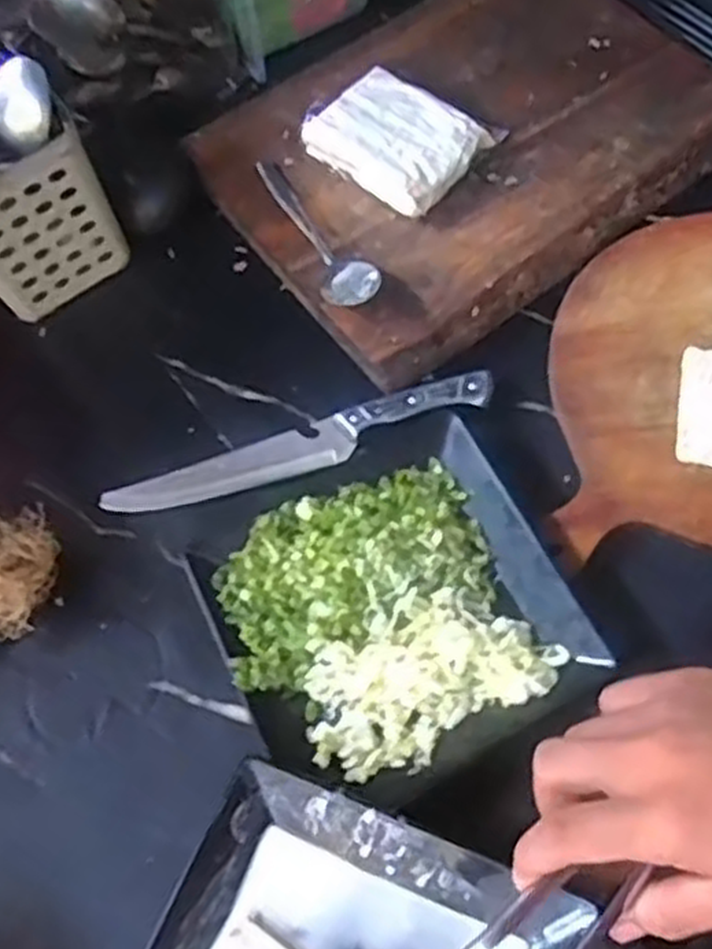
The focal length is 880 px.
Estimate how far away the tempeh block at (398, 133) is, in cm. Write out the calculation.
Opposite edges: (330, 101), (457, 183)
Physical size across the line of sight ≈ 11.3 cm
Apparent size = sqrt((457 - 330)^2 + (183 - 101)^2) = 151 px
Depth = focal length * physical size / apparent size = 880 * 11.3 / 151 = 65.9 cm
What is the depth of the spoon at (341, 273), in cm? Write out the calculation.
Opposite edges: (255, 168), (378, 293)
Physical size across the line of sight ≈ 12.6 cm
Apparent size = sqrt((378 - 255)^2 + (293 - 168)^2) = 175 px
Depth = focal length * physical size / apparent size = 880 * 12.6 / 175 = 63.4 cm
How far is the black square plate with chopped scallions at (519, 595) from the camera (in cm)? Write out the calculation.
Opposite edges: (250, 722), (542, 543)
Physical size across the line of sight ≈ 20.7 cm
Apparent size = sqrt((542 - 250)^2 + (722 - 543)^2) = 342 px
Depth = focal length * physical size / apparent size = 880 * 20.7 / 342 = 53.3 cm
